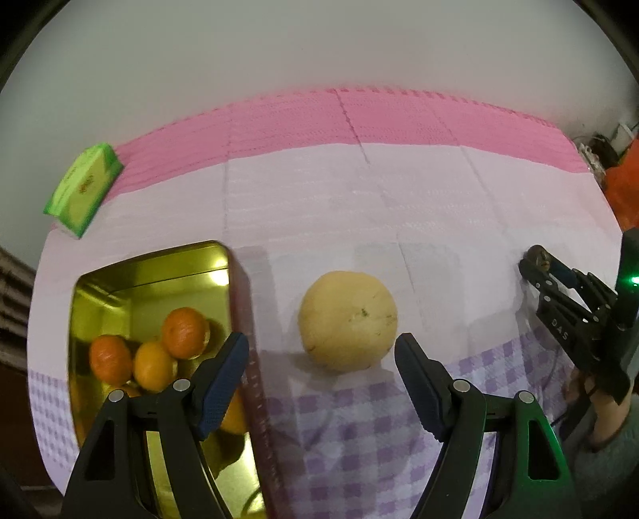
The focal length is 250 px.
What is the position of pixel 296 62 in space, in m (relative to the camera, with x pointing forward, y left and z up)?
(0.254, 0.034, 0.292)

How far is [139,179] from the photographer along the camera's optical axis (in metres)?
0.246

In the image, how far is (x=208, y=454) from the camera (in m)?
0.133

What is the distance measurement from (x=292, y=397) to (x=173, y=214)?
0.209 meters

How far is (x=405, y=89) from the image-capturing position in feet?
1.004

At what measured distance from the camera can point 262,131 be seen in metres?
0.266

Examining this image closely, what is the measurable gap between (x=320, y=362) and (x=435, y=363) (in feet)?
0.249

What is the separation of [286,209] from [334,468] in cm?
21.5

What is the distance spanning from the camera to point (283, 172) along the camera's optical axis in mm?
234

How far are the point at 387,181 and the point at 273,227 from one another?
0.122 meters

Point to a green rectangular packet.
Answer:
(82, 190)

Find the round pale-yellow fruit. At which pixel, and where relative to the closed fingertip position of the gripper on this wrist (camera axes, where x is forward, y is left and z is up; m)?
(348, 320), offset (0.000, -0.015, 0.007)

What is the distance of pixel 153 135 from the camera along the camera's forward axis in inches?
11.11

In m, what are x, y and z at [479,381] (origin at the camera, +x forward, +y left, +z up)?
(0.153, -0.129, -0.090)

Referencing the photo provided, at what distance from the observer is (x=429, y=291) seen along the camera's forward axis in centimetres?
18.4

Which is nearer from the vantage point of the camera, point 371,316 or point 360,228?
point 371,316

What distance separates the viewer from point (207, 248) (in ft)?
0.500

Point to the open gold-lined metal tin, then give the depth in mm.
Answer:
(160, 276), 178 mm

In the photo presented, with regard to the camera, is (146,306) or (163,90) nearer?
(146,306)

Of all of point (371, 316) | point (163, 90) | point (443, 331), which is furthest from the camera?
point (163, 90)
